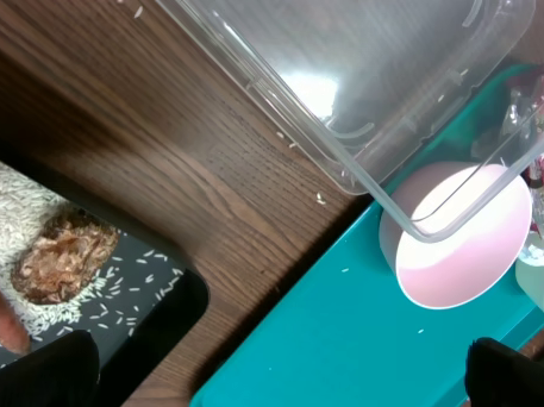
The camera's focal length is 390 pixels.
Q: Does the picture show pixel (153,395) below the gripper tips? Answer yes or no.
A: yes
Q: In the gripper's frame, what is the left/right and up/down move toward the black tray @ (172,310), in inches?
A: left by 3 inches and down by 4 inches
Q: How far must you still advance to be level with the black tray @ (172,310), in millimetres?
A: 144 millimetres
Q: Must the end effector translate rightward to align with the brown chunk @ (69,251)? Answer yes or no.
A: no
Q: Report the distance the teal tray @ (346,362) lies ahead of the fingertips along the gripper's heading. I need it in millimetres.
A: 201 millimetres
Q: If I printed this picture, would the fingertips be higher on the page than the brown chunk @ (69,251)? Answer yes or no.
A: no
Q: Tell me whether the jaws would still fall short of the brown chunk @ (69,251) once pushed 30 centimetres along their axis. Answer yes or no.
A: no
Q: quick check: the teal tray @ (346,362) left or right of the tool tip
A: right
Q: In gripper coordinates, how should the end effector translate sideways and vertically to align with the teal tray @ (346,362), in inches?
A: right by 2 inches and down by 9 inches
